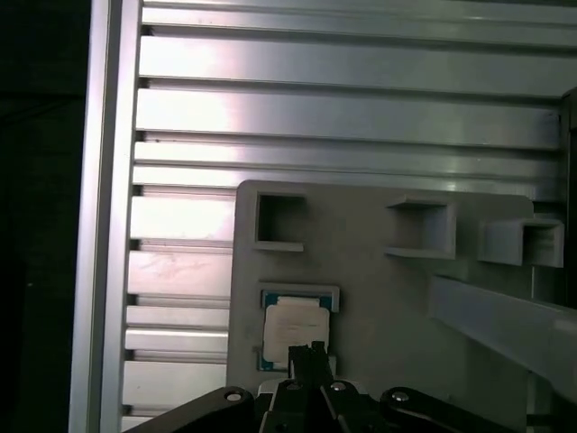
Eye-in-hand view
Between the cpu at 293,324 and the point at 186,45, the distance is 22 cm.
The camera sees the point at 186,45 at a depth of 26 cm.
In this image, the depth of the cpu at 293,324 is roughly 24 cm.
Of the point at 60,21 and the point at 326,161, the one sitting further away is the point at 60,21.
